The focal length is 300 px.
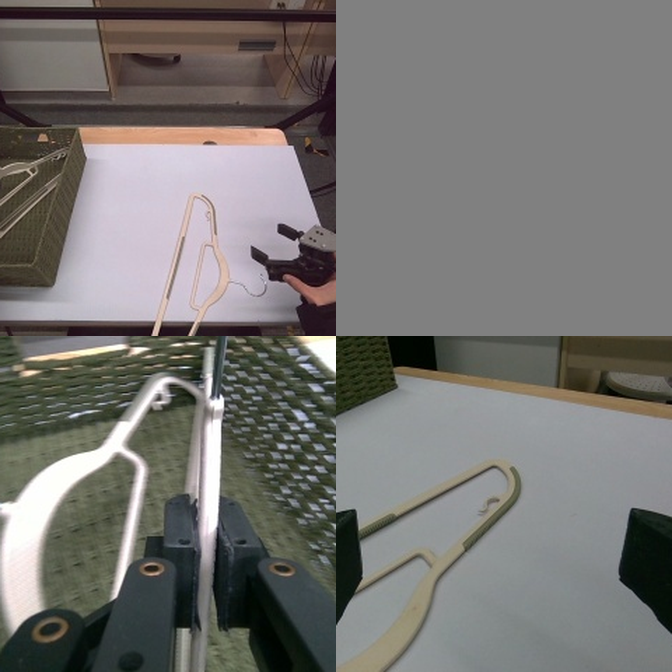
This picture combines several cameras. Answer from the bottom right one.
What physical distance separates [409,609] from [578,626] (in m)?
0.110

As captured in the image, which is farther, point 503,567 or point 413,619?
point 503,567

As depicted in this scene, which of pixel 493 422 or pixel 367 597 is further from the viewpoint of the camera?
pixel 493 422

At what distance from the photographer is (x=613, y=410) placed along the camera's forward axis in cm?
42.5

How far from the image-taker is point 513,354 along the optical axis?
1528 millimetres

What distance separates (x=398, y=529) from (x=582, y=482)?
18.2 centimetres

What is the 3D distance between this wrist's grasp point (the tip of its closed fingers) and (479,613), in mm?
109

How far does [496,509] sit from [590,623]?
0.394 feet

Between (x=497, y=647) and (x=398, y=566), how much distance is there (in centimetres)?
9.8

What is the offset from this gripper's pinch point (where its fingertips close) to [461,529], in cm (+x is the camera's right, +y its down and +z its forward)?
(-3.1, 1.4, 14.8)

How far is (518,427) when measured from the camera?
401 mm

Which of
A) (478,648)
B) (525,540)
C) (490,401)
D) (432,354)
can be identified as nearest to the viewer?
(478,648)

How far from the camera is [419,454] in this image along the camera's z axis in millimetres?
360

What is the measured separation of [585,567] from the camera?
0.753ft

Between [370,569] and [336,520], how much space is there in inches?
6.53

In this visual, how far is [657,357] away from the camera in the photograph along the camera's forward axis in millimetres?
1289

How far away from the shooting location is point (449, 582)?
0.219 m

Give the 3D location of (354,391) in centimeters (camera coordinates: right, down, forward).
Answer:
(-24.6, -18.7, 47.2)

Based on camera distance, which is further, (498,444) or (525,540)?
(498,444)

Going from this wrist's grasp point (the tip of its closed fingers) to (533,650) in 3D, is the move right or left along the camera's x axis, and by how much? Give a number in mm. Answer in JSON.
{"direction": "right", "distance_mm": 24}

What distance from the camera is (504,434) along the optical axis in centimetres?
38.8

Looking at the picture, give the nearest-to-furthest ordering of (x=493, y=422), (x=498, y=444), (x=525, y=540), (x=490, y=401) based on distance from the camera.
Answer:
(x=525, y=540) < (x=498, y=444) < (x=493, y=422) < (x=490, y=401)

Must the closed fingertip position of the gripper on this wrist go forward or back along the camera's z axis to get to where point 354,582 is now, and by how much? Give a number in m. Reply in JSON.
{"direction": "back", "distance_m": 0.027}

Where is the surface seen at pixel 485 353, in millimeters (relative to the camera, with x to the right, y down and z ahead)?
(-102, -794, 1599)

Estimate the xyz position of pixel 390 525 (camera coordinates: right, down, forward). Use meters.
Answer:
(-0.103, 0.020, 0.265)

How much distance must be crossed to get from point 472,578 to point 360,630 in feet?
0.274

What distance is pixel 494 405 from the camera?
1.511 ft
